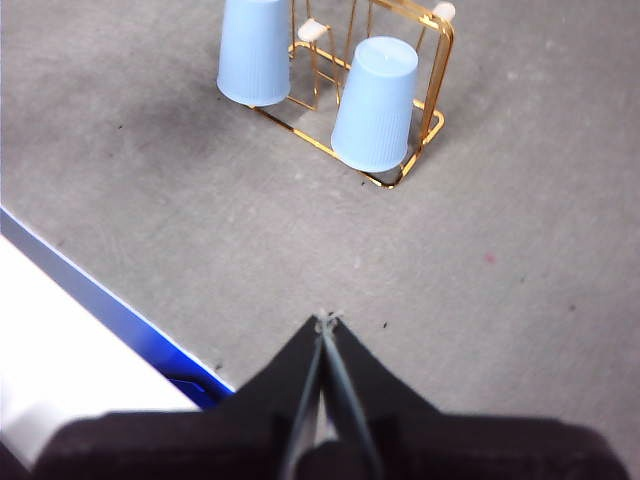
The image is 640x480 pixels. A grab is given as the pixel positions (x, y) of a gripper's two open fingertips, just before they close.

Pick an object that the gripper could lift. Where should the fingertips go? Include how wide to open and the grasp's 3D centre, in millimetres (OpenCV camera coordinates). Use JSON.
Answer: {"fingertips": [[341, 88], [419, 83]], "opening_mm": 72, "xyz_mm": [48, -140, 414]}

